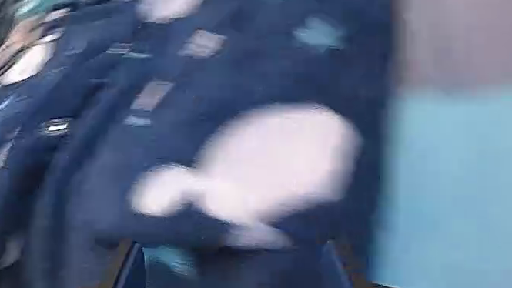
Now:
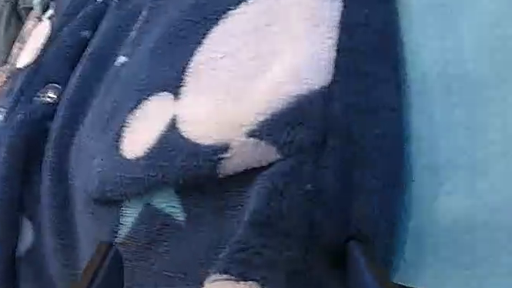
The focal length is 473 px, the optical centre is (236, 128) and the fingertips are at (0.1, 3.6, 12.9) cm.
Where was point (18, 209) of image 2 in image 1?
[10, 226]
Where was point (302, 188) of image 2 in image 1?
[299, 272]
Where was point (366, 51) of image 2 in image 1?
[362, 180]
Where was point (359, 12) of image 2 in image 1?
[362, 147]
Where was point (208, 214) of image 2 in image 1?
[211, 274]
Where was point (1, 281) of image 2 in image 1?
out of view
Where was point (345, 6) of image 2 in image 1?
[355, 141]
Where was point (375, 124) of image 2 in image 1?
[359, 234]
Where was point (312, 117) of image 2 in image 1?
[315, 220]
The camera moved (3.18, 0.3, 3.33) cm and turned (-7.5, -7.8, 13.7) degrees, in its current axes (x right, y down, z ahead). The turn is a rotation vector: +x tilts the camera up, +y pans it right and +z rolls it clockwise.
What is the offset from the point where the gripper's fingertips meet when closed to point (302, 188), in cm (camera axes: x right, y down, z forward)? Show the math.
Match in image 1: (299, 272)
Lens distortion: small
Corrected for the turn = (299, 272) rotated by (7.5, 7.8, -13.7) degrees = (388, 184)
Parallax in x = 388 - 302 = 86 px
Pixels from centre = 388 - 236 = 152 px
Depth = (focal length · move right - pixels from centre · move ahead) / parallax = (473 · 3.18 - 152 · 3.33) / 86 = (1504.14 - 506.16) / 86 = 997.98 / 86 = 11.6 cm
Right of the camera = (x - centre x) · depth / focal length = (302 - 236) · 11.6 / 473 = 1.6 cm
Down from the camera = (y - centre y) · depth / focal length = (188 - 128) · 11.6 / 473 = 1.5 cm
From the fingertips = (right, down, depth) - fingertips = (1.6, 1.5, 11.6) - (0.1, 3.6, 12.9) = (1.5, -2.1, -1.3) cm
Between the fingers? no
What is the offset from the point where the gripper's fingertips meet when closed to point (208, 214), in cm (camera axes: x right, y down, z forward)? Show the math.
Match in image 1: (211, 274)
Lens distortion: small
Corrected for the turn = (211, 274) rotated by (7.5, 7.8, -13.7) degrees = (302, 204)
Parallax in x = 302 - 208 = 94 px
Pixels from centre = 302 - 236 = 66 px
Depth = (focal length · move right - pixels from centre · move ahead) / parallax = (473 · 3.18 - 66 · 3.33) / 94 = (1504.14 - 219.78) / 94 = 1284.36 / 94 = 13.7 cm
Right of the camera = (x - centre x) · depth / focal length = (208 - 236) · 13.7 / 473 = -0.8 cm
Down from the camera = (y - centre y) · depth / focal length = (214 - 128) · 13.7 / 473 = 2.5 cm
From the fingertips = (right, down, depth) - fingertips = (-0.8, 2.5, 13.7) - (0.1, 3.6, 12.9) = (-0.9, -1.1, 0.8) cm
Between the fingers? maybe
